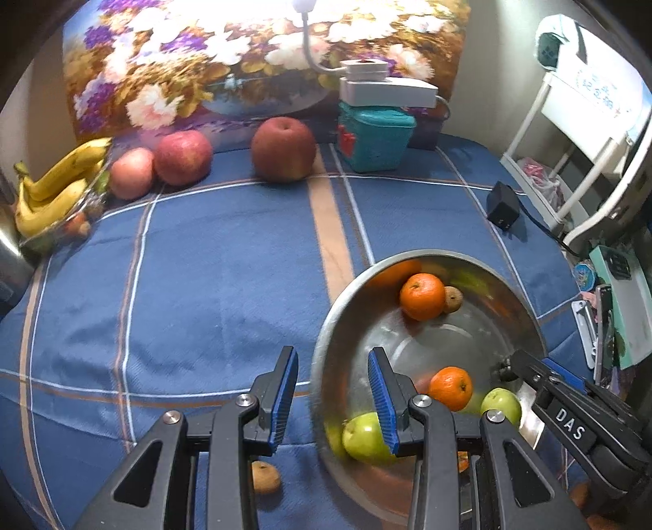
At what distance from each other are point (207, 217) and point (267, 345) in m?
0.152

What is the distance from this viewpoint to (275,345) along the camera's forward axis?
0.612ft

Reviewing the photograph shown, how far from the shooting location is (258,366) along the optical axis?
17.8cm

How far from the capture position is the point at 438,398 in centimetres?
16.2

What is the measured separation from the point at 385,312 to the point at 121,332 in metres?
0.245

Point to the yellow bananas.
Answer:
(52, 191)

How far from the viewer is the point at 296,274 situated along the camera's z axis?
0.216m

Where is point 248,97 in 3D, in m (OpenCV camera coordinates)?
(-0.105, -0.245, 0.243)

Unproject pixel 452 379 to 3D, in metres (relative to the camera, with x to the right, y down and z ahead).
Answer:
(0.092, 0.069, 0.162)

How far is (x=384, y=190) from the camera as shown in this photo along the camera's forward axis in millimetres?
284

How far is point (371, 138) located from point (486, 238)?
7.55 inches

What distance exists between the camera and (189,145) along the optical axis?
22.2 centimetres

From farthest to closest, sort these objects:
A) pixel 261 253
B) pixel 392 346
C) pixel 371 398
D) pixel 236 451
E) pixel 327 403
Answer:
pixel 261 253
pixel 392 346
pixel 371 398
pixel 327 403
pixel 236 451

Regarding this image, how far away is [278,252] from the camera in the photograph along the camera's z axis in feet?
0.736

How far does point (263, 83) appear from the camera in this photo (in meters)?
0.232

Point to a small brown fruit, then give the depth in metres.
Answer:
(264,477), 0.126 metres

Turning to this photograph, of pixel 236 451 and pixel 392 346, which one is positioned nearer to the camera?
pixel 236 451

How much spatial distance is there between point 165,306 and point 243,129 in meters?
0.252

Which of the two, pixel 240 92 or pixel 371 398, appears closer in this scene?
pixel 371 398
